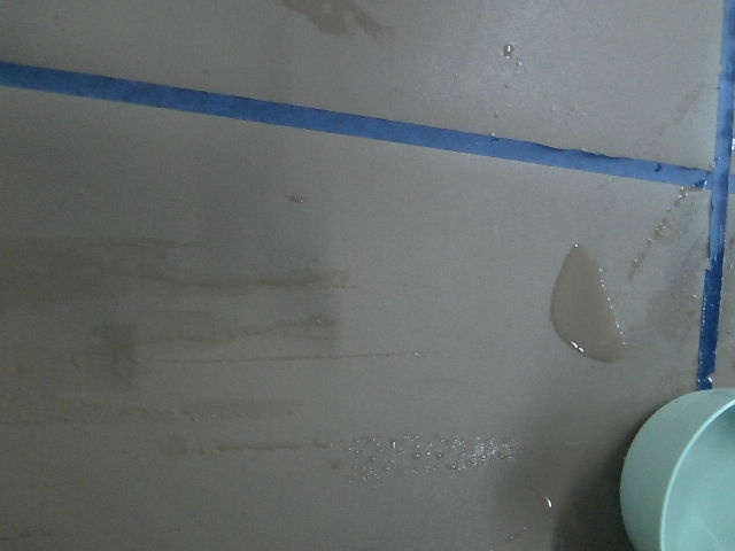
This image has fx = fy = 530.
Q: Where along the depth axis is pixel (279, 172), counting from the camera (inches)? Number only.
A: 9.3
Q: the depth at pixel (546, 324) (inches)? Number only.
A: 10.2
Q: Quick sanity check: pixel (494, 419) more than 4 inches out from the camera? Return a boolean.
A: true
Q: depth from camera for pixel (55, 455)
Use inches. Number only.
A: 8.6
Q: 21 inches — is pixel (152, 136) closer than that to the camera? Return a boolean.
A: true
